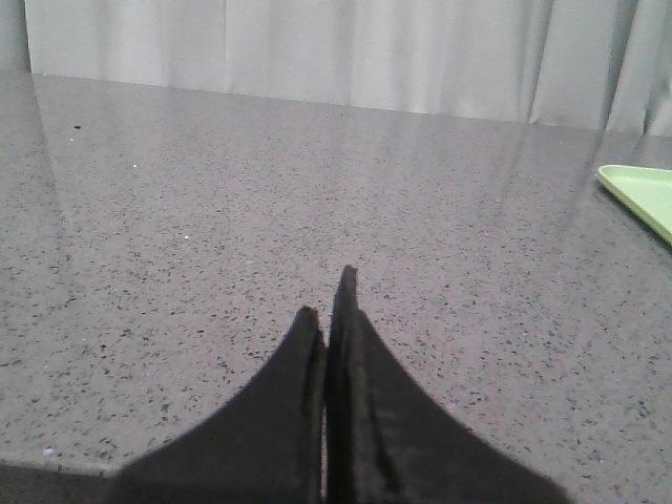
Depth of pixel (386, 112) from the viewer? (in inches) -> 29.4
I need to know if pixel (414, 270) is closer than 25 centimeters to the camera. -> No.
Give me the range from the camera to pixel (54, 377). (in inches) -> 8.4
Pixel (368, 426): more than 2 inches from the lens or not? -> Yes.
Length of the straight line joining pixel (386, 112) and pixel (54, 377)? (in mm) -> 610
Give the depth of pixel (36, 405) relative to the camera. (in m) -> 0.199
